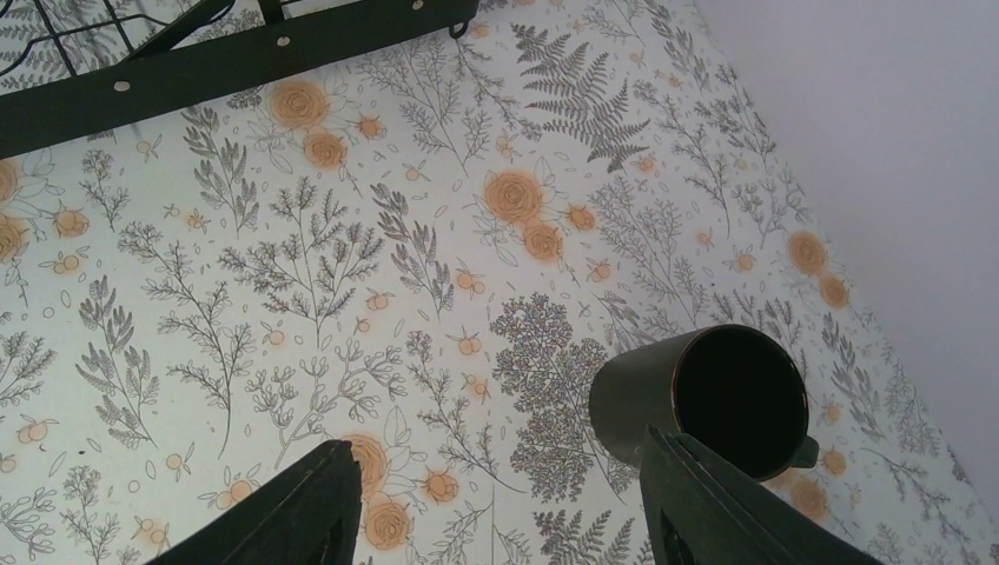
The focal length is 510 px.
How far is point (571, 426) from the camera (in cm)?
35.2
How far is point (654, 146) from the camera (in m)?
0.43
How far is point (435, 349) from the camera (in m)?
0.34
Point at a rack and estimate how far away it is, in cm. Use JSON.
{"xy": [151, 79], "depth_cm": 29.9}
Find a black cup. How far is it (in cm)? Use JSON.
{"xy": [709, 385], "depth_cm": 32.9}
